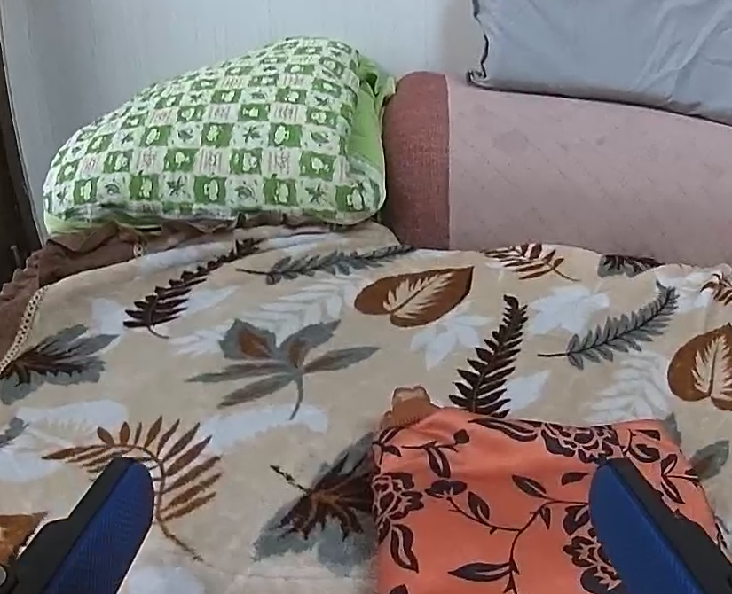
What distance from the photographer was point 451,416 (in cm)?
38.8

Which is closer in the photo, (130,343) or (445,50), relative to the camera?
(130,343)

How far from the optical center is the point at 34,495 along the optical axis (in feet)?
1.19

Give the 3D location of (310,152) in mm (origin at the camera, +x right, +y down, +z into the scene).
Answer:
(-71, -189, 691)

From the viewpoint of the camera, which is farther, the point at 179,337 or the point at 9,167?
the point at 9,167

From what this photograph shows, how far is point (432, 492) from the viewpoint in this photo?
335mm

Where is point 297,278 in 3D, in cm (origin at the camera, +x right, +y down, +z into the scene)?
(-8.3, -2.2, 66.3)

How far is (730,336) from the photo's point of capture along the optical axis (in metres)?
0.56

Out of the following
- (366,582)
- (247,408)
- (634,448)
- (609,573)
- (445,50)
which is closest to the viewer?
(609,573)

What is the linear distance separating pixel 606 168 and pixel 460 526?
0.62 m

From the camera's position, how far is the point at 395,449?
1.226 feet

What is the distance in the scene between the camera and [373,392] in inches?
19.50

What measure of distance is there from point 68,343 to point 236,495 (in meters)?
0.31

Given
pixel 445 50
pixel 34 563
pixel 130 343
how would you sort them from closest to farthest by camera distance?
pixel 34 563
pixel 130 343
pixel 445 50

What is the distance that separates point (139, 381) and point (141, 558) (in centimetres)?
22.6

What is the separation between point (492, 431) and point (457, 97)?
596 millimetres

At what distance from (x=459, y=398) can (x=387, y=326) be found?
0.436ft

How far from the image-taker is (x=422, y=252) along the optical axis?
748 mm

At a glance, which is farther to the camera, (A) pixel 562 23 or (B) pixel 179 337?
(A) pixel 562 23

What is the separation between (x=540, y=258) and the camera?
728 mm

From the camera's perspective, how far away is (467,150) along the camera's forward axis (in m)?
0.76

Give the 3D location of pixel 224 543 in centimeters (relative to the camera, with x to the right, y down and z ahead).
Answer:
(-9.7, 16.7, 33.6)
